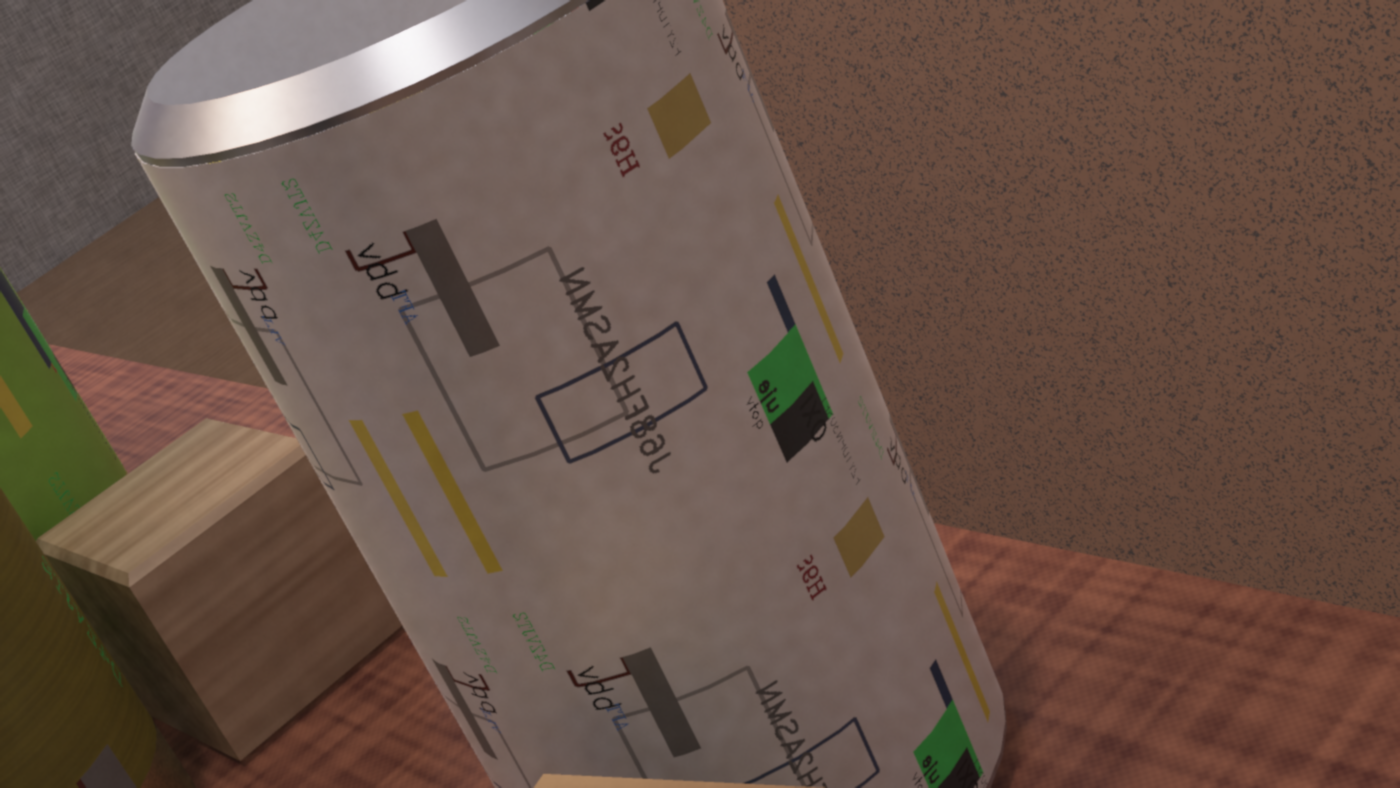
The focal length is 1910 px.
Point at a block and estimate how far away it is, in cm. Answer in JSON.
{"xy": [223, 584], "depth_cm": 31.8}
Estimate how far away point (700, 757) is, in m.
0.218
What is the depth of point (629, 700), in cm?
21.4
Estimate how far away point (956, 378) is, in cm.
79.8
